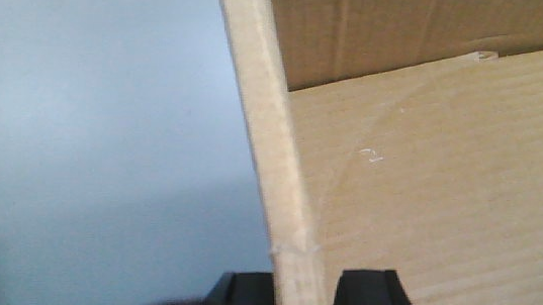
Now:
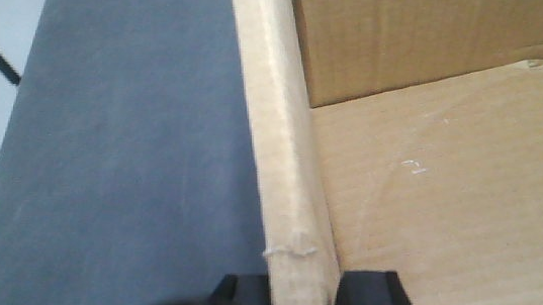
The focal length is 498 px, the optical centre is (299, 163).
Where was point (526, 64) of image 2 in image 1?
[476, 55]
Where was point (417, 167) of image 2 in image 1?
[374, 155]
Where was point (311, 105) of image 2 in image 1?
hidden
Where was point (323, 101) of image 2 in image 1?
hidden
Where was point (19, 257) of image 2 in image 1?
out of view
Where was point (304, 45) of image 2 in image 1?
hidden
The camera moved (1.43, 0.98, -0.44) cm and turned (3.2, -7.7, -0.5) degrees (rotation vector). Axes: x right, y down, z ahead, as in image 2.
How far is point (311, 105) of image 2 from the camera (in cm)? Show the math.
Match in image 1: hidden, so can't triangulate
Depth ~ 34.4 cm
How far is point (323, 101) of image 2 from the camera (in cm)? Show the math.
Match in image 1: hidden, so can't triangulate
Depth ~ 33.1 cm
